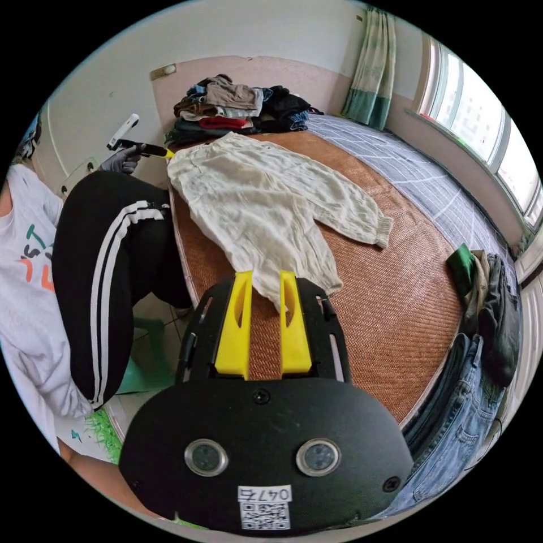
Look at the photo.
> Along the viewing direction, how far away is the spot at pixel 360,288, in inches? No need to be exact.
10 in
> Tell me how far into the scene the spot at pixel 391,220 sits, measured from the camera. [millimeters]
352 mm
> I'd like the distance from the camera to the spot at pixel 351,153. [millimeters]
556 mm
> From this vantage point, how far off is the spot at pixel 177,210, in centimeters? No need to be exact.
34 cm
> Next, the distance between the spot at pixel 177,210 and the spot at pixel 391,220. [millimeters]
571 mm
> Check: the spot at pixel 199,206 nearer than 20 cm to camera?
no
